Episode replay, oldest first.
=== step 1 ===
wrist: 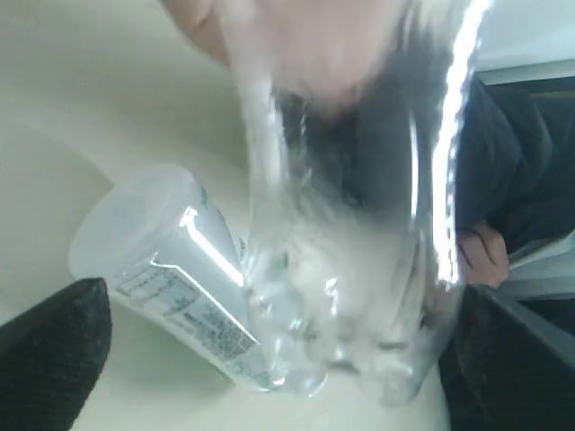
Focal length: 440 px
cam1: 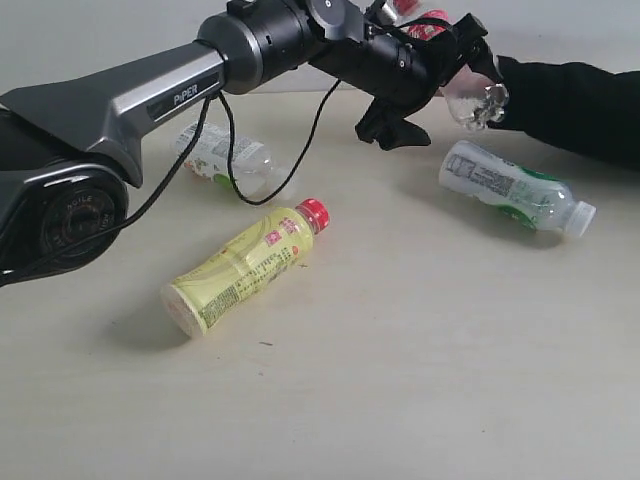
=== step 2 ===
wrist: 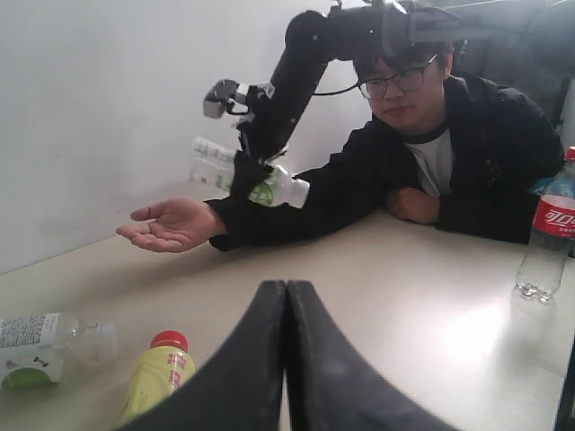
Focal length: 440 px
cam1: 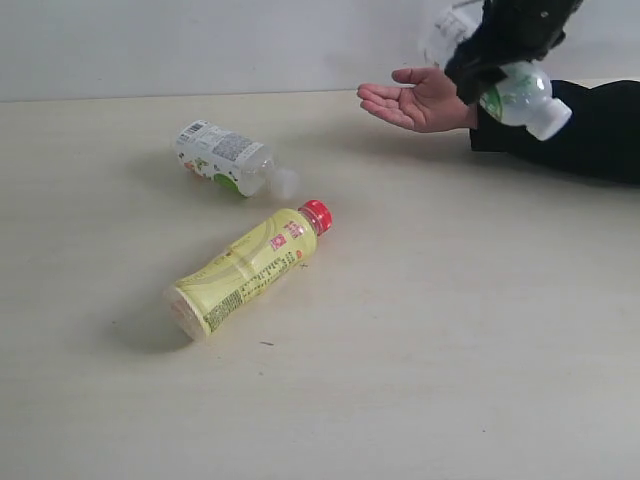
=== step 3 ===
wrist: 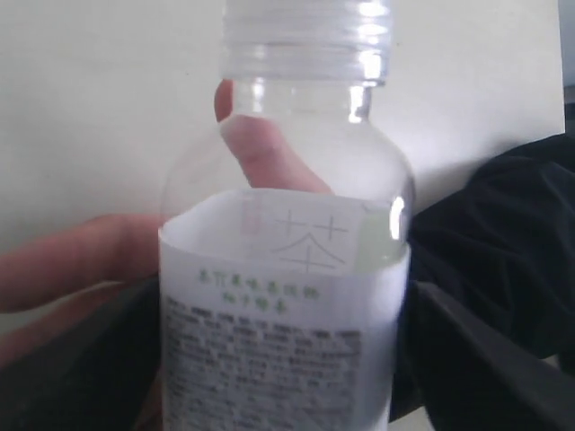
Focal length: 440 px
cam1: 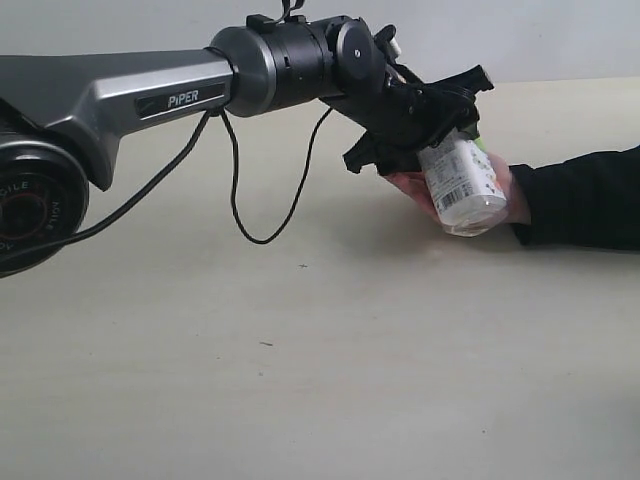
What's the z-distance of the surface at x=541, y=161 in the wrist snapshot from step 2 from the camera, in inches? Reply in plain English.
About 34.0 inches.
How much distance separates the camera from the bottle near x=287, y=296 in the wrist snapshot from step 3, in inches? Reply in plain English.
Its depth is about 3.6 inches.
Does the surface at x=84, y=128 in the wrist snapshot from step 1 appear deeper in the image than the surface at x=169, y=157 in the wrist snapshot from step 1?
No
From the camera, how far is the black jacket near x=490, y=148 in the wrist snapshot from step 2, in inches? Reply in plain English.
It's about 34.7 inches away.
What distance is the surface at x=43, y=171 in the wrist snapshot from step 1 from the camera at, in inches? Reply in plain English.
7.9 inches from the camera.
